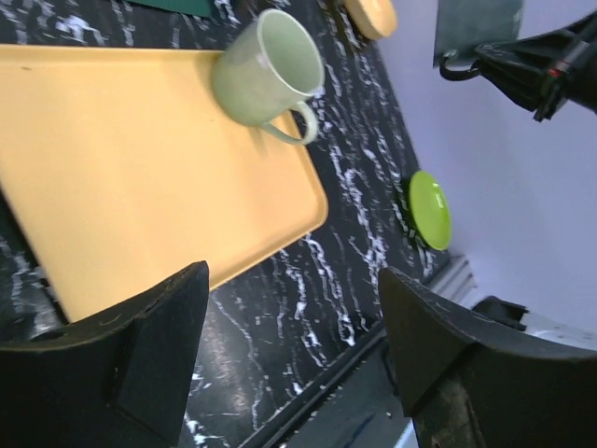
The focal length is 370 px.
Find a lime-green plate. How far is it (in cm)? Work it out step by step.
Pixel: (427, 204)
Endpoints: (418, 172), (442, 250)
Size in the image = √((442 - 418)² + (250 - 172)²) = 82 px
Actual size ≈ 15.1 cm
Depth = focal length × actual size / size in the image = 370 × 15.1 / 82 = 68.1 cm
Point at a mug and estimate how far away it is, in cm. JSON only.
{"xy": [270, 69], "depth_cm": 32.4}
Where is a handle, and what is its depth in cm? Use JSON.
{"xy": [301, 107], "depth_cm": 36.5}
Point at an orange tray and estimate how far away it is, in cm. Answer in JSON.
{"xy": [131, 182], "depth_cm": 29.9}
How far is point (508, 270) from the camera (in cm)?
74.5
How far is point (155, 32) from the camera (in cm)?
35.2
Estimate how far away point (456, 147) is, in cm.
74.0
